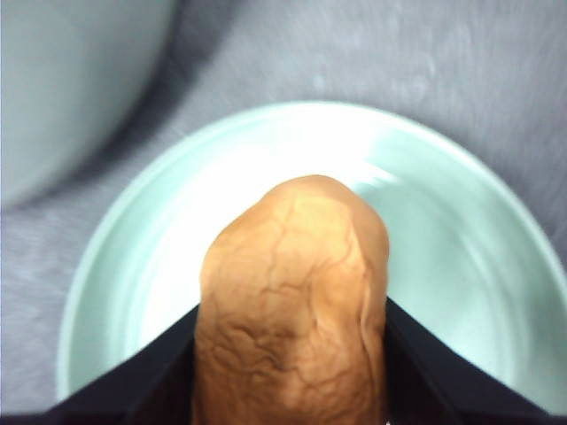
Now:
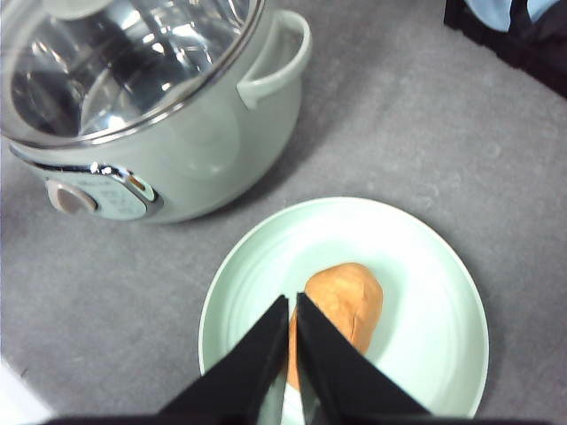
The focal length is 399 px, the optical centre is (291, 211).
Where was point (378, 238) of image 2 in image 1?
[345, 168]
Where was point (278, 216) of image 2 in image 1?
[164, 163]
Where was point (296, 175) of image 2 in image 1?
[197, 89]
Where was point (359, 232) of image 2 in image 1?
[310, 163]
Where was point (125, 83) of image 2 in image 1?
out of view
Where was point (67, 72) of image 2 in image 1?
out of view
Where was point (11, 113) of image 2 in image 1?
out of view
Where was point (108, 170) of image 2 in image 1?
out of view
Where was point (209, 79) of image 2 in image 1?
out of view
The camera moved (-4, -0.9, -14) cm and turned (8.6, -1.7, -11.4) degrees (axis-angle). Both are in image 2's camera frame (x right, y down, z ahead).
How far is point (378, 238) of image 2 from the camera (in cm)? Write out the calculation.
Match in image 1: (345, 168)
Lens distortion: small
Corrected for the turn = (345, 168) rotated by (-8.6, 1.7, 11.4) degrees = (358, 240)
Parallax in x = 358 - 378 = -20 px
Pixels from centre = 358 - 291 = 67 px
Depth = (focal length * move right - pixels from centre * move ahead) / parallax = (399 * (-4) - 67 * (-14)) / (-20) = (-1596 - (-938)) / (-20) = -658 / (-20) = 32.9 cm
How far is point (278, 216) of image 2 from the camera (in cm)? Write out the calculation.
Match in image 1: (164, 163)
Lens distortion: small
Corrected for the turn = (164, 163) rotated by (-8.6, 1.7, 11.4) degrees = (184, 200)
Parallax in x = 184 - 278 = -94 px
Pixels from centre = 184 - 291 = -107 px
Depth = (focal length * move right - pixels from centre * move ahead) / parallax = (399 * (-4) - (-107) * (-14)) / (-94) = (-1596 - 1498) / (-94) = -3094 / (-94) = 32.9 cm
